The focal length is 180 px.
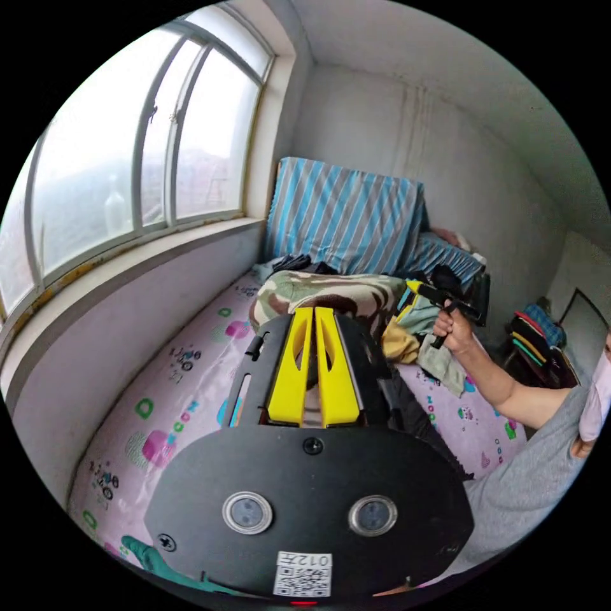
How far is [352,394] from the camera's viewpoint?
0.07 meters

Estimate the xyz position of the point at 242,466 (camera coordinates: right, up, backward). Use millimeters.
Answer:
(-20, -47, -40)

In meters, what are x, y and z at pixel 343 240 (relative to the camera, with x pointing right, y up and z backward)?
(0.332, 0.686, -1.646)

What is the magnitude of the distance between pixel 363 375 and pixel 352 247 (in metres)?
1.76

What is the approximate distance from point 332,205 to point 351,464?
72.03 inches

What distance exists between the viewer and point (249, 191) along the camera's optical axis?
1469mm

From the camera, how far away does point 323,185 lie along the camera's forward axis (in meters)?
1.46

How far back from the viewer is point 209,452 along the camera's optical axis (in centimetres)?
4.2

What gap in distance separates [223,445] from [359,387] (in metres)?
0.06

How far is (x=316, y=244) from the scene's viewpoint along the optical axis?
5.509 feet

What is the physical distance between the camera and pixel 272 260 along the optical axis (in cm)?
171.2

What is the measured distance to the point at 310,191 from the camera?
1.49 metres

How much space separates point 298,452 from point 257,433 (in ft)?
0.05

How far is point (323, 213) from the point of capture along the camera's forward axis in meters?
1.56

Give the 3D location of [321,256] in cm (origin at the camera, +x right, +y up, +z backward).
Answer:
(12.4, 54.0, -171.3)

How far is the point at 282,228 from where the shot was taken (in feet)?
5.37

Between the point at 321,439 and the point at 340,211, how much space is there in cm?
181.7
